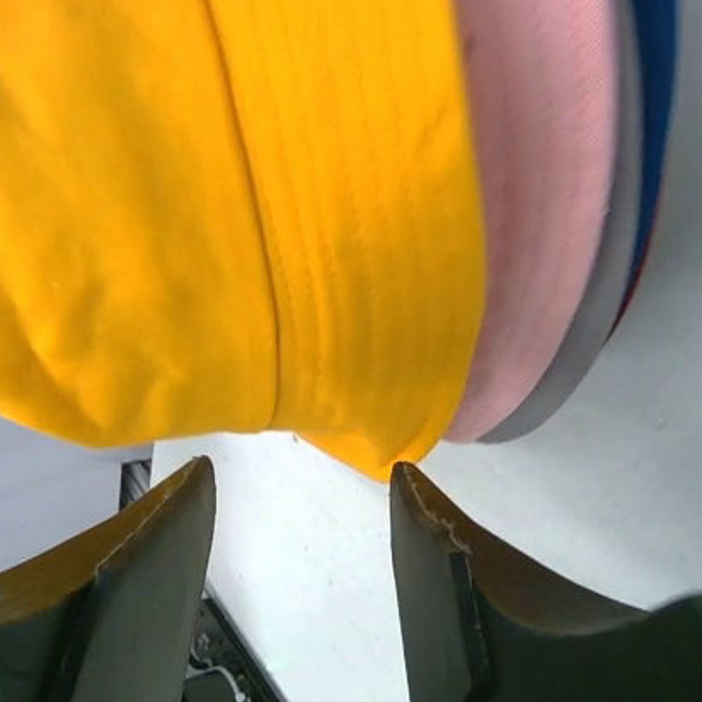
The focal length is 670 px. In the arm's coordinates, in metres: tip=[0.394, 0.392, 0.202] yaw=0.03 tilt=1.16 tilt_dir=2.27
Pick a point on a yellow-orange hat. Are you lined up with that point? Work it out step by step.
Yellow-orange hat: pixel (176, 208)
Going straight down, the gripper lands at: (699, 426)
Gap right in the image ~ -0.003 m
Gap up in the image ~ 0.056 m
Image right, in the arm's axes = (cos(yaw), sin(yaw)) = (cos(0.03), sin(0.03)) = (1.000, 0.030)
Image up, in the arm's axes = (-sin(yaw), cos(yaw)) = (-0.030, 1.000)
Move = gap right * image right + gap up * image up = -0.003 * (1.000, 0.030) + 0.056 * (-0.030, 1.000) = (-0.005, 0.056) m
Goal = tip + move = (0.394, 0.392) + (-0.005, 0.056) = (0.389, 0.448) m
Length of the move = sqrt((-0.005)**2 + 0.056**2) = 0.056 m
Lined up (within 0.02 m)? 0.056 >= 0.02, so no
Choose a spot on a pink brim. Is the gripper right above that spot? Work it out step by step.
Pink brim: pixel (539, 41)
Going straight down, the gripper lands at: (699, 426)
Gap right in the image ~ 0.033 m, ignoring height (the point only appears left of the landing spot because of the viewpoint)
Gap up in the image ~ 0.092 m
Image right, in the arm's axes = (cos(yaw), sin(yaw)) = (cos(0.03), sin(0.03)) = (1.000, 0.030)
Image up, in the arm's axes = (-sin(yaw), cos(yaw)) = (-0.030, 1.000)
Move = gap right * image right + gap up * image up = 0.033 * (1.000, 0.030) + 0.092 * (-0.030, 1.000) = (0.030, 0.093) m
Goal = tip + move = (0.394, 0.392) + (0.030, 0.093) = (0.424, 0.485) m
Length of the move = sqrt(0.030**2 + 0.093**2) = 0.098 m
Lined up (within 0.02 m)? 0.098 >= 0.02, so no
